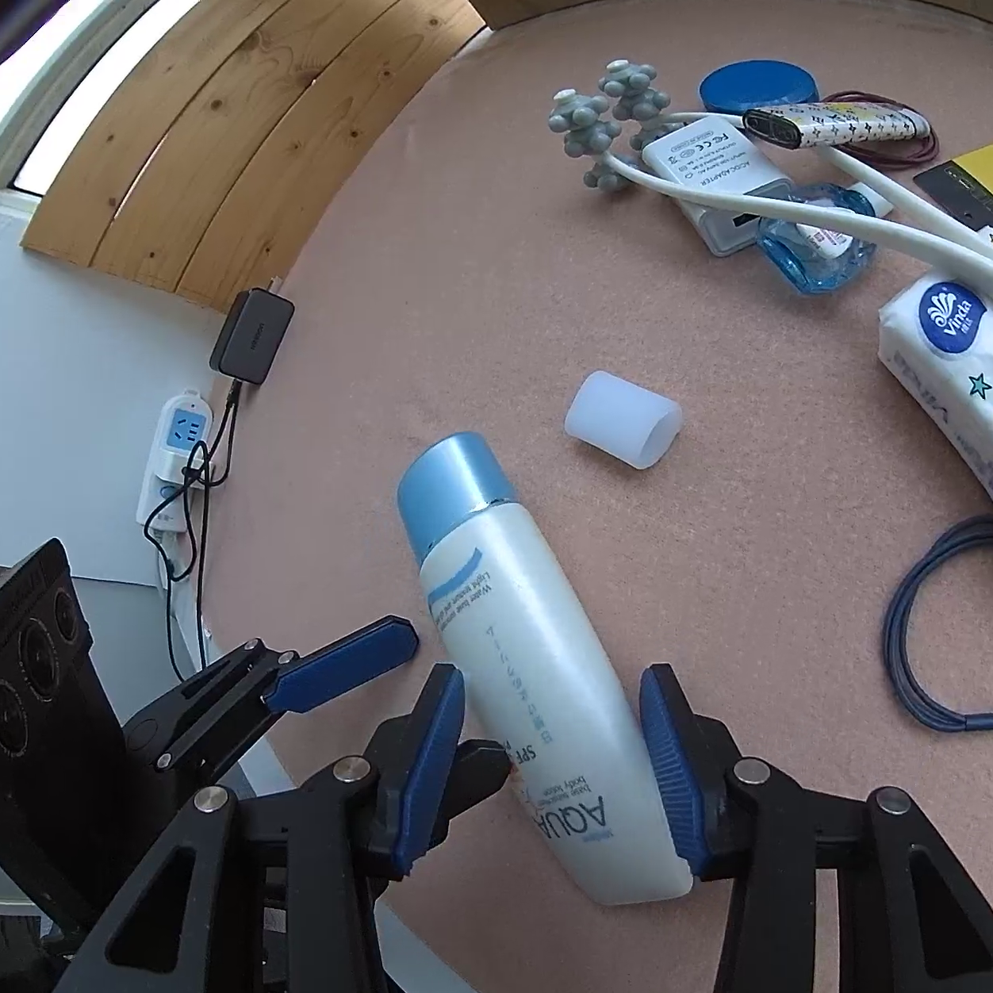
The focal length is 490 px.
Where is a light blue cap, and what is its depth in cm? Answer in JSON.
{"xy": [456, 493], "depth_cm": 13.0}
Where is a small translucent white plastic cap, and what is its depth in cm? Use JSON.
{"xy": [623, 421], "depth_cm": 12.9}
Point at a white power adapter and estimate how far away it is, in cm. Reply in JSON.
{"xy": [715, 163], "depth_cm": 10.9}
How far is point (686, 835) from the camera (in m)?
0.07
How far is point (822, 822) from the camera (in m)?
0.06
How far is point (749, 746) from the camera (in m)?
0.11
